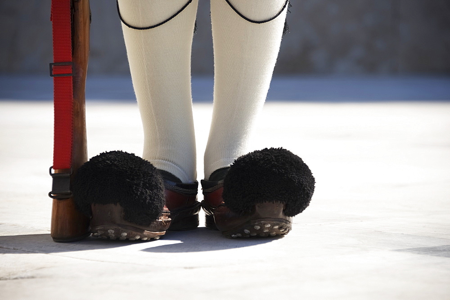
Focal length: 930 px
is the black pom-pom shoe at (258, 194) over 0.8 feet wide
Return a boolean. false
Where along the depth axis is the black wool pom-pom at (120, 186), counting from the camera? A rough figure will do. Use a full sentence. From the look of it, the black wool pom-pom at (120, 186) is 5 feet from the camera.
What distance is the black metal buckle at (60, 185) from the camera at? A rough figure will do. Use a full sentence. In this image, the depth of the black metal buckle at (60, 185) is roughly 5 feet.
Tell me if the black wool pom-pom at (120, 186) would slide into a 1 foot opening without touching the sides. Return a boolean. true
